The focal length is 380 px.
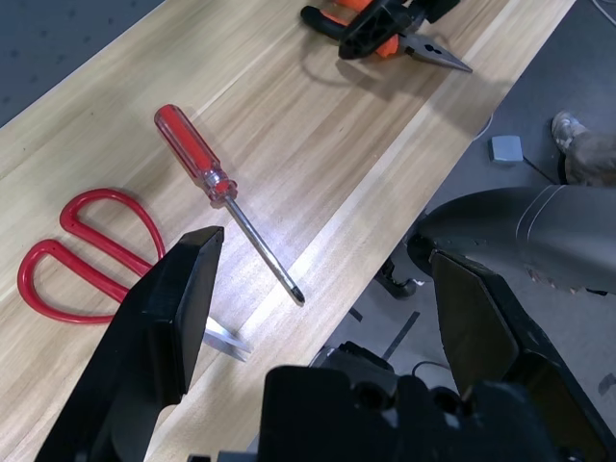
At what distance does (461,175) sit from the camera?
0.916m

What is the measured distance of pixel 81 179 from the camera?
0.958 ft

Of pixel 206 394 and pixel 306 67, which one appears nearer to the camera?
pixel 206 394

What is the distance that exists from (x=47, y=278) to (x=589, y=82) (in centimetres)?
127.2

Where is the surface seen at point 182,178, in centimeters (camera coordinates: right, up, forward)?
(-9.5, 4.3, 29.4)

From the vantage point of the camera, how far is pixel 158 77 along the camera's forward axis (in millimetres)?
317

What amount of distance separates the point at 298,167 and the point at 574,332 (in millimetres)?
1063

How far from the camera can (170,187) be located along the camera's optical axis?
0.959 feet

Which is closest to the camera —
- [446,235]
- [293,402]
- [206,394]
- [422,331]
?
[293,402]

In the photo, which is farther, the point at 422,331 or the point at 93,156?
the point at 422,331

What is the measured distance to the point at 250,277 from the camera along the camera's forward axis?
27.6cm

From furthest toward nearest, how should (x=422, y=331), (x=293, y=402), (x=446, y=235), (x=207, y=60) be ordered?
(x=422, y=331)
(x=446, y=235)
(x=207, y=60)
(x=293, y=402)

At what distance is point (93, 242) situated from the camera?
0.876 ft

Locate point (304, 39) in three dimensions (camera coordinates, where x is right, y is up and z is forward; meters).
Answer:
(-0.001, 0.170, 0.331)

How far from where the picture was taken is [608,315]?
1030 millimetres

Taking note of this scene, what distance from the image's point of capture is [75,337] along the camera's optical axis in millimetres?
258

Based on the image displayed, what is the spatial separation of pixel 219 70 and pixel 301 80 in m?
0.070

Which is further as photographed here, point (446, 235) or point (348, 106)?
point (446, 235)

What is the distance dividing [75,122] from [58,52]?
2.04 inches

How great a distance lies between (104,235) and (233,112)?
5.41 inches

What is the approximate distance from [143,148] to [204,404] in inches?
7.75

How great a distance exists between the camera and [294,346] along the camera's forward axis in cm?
26.3

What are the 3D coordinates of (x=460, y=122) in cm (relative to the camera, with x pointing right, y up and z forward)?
(12.8, 9.2, 31.4)
